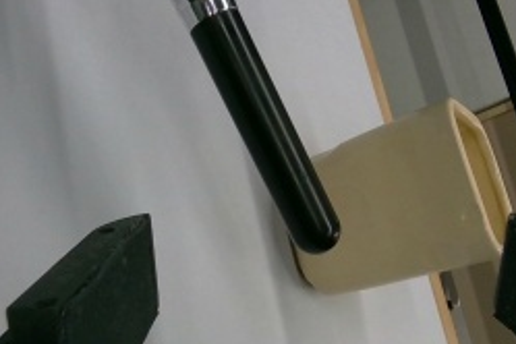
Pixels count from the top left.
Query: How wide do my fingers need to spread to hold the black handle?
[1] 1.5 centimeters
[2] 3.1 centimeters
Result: 1
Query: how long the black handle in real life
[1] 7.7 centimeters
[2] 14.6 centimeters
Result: 1
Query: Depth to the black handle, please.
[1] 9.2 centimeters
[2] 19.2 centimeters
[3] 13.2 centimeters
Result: 3
